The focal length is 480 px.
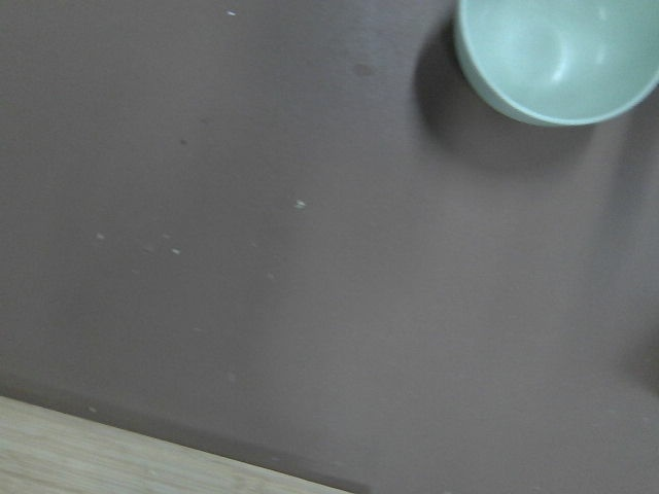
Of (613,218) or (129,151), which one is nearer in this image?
(129,151)

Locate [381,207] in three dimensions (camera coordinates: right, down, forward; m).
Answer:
(0.035, -0.026, 0.330)

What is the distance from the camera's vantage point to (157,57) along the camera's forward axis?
318 mm

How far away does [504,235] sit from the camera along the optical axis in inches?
13.21

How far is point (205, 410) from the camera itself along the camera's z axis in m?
0.324

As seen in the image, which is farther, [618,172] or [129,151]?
[618,172]

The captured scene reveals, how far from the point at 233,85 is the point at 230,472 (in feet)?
0.838

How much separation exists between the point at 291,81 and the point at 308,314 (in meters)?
0.160

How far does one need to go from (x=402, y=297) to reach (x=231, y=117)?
0.558ft

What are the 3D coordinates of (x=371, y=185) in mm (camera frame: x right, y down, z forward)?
(28, -41, 329)

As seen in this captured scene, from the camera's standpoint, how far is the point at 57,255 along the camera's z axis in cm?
31.7

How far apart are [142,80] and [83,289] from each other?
0.145 m

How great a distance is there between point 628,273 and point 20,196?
0.424 m

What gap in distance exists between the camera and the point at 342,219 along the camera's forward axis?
12.92 inches

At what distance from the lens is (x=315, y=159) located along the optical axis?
0.326 m

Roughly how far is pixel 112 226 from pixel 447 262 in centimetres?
22.9

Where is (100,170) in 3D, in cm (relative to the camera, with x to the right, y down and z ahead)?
(-15.3, -5.0, 31.7)

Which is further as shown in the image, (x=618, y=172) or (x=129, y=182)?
(x=618, y=172)

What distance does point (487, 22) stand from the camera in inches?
12.85

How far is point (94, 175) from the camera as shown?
317 millimetres

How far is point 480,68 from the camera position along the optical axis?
292 mm
